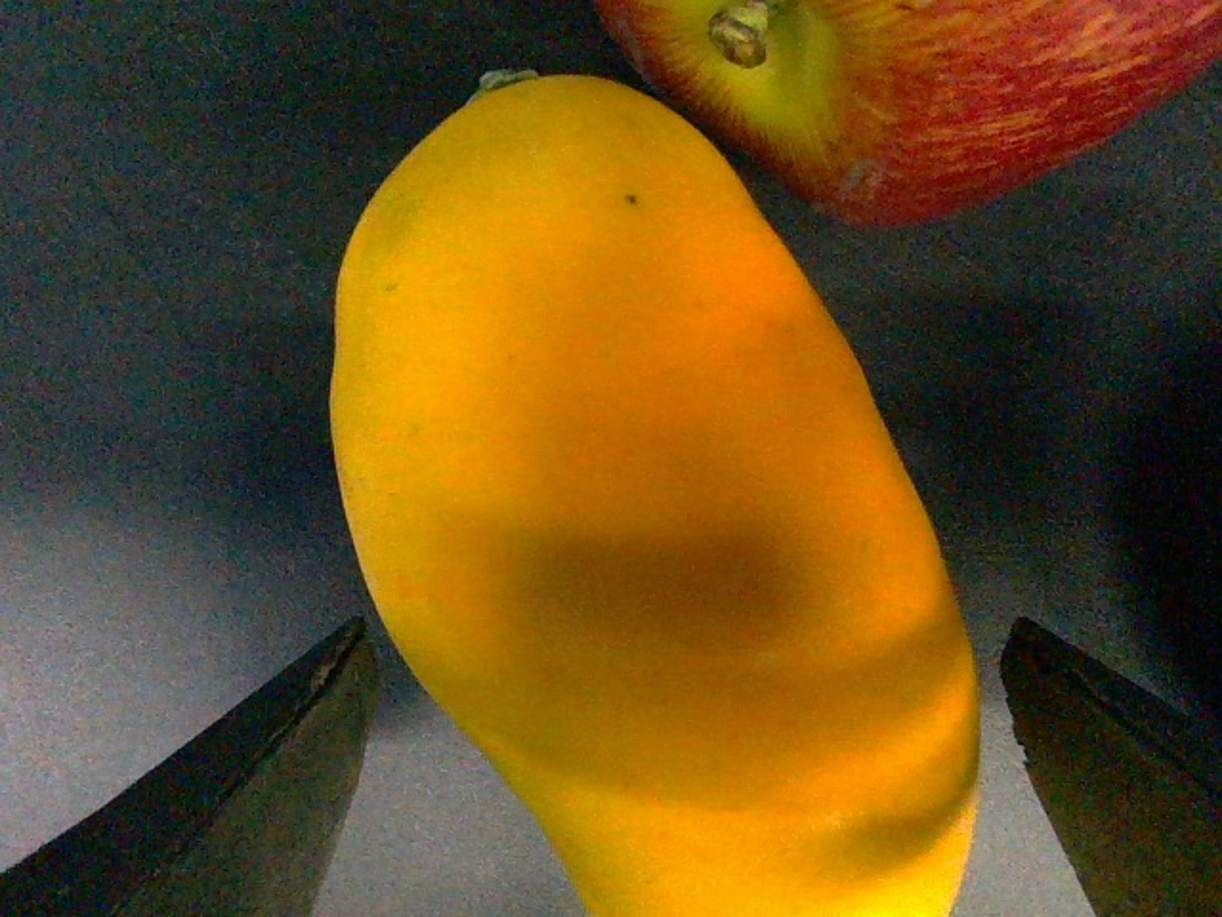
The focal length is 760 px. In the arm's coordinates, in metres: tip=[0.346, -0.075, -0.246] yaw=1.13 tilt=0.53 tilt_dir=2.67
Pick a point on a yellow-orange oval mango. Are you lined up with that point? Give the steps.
Yellow-orange oval mango: at (650, 480)
Where the gripper would land: (671, 638)
Error right in the image ≈ -0.005 m
Error up in the image ≈ 0.021 m
Image right, in the arm's axes = (cos(yaw), sin(yaw)) = (cos(1.13), sin(1.13)) = (0.427, 0.904)
Image up, in the arm's axes = (-sin(yaw), cos(yaw)) = (-0.904, 0.427)
Move = error right × image right + error up × image up = -0.005 × (0.427, 0.904) + 0.021 × (-0.904, 0.427) = (-0.021, 0.004) m
New position = tip + move = (0.346, -0.075) + (-0.021, 0.004) = (0.325, -0.071) m
Distance to move = √((-0.021)² + 0.004²) = 0.021 m
Lined up (within 0.02 m)? 0.021 ≥ 0.02, so no
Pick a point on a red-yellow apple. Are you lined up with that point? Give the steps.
Red-yellow apple: at (936, 98)
Where the gripper would land: (671, 638)
Error right in the image ≈ 0.020 m
Error up in the image ≈ 0.056 m
Image right, in the arm's axes = (cos(yaw), sin(yaw)) = (cos(1.13), sin(1.13)) = (0.427, 0.904)
Image up, in the arm's axes = (-sin(yaw), cos(yaw)) = (-0.904, 0.427)
Move = error right × image right + error up × image up = 0.020 × (0.427, 0.904) + 0.056 × (-0.904, 0.427) = (-0.042, 0.042) m
New position = tip + move = (0.346, -0.075) + (-0.042, 0.042) = (0.304, -0.033) m
Distance to move = √((-0.042)² + 0.042²) = 0.059 m
Lined up (within 0.02 m)? 0.059 ≥ 0.02, so no
